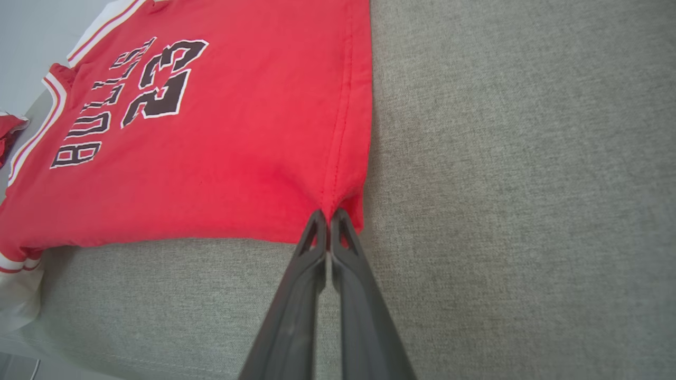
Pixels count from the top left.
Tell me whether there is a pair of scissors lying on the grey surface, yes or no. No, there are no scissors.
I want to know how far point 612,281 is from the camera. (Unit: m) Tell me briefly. Its depth is about 0.09 metres.
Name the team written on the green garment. It says Bulls, but the garment is red.
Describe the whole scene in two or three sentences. A red Bulls jersey with the number 23 lies on a grey, fabric-like surface. The dark jaws of a gripper reach in from the bottom of the view and meet at a corner of the jersey. Much of the surface to the right is bare.
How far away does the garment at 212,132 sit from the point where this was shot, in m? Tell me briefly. 0.16 metres or so.
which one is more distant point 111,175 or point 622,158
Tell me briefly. Point 111,175, I'd say.
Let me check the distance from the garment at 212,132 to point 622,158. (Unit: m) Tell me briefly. About 0.21 metres.
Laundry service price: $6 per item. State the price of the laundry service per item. The laundry service costs $6 per item.
